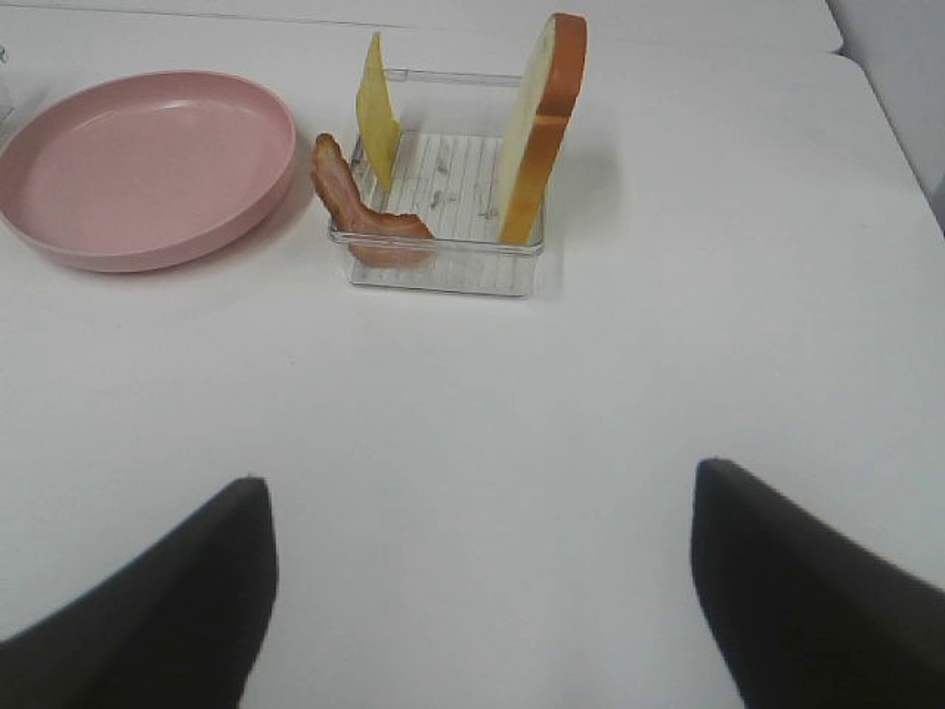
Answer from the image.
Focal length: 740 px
For the pink plate at pixel column 89, row 251, what's the left/right correction for the gripper?
Answer: Best guess: 24.2 cm to the left.
For the cheese square at pixel column 378, row 126, what's the left/right correction for the gripper?
Answer: Best guess: 5.8 cm to the left.
how much further does the gripper need to advance to be level with the pink plate at pixel column 89, row 251
Answer: Something like 37.4 cm.
